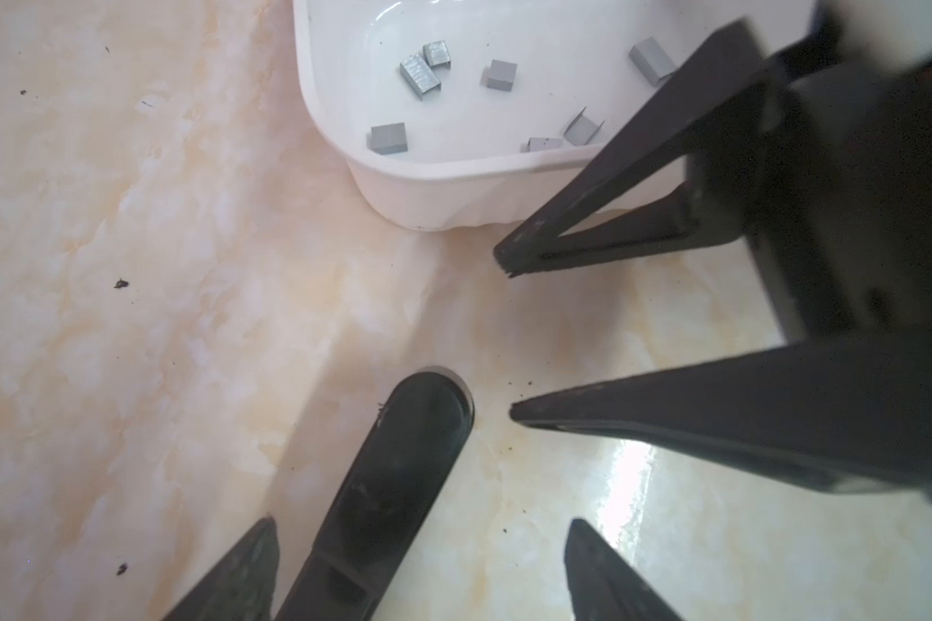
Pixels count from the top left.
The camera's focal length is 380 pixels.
Best lateral move for the gripper to clear the white tray near 478,192: left.
The vertical direction in the image that takes the gripper toward the white tray near 478,192 is up.
Seen from the camera, the offset of the scattered staples near 422,75 from the white tray near 478,192 is 0.02 m left, 0.08 m up and 0.06 m forward.
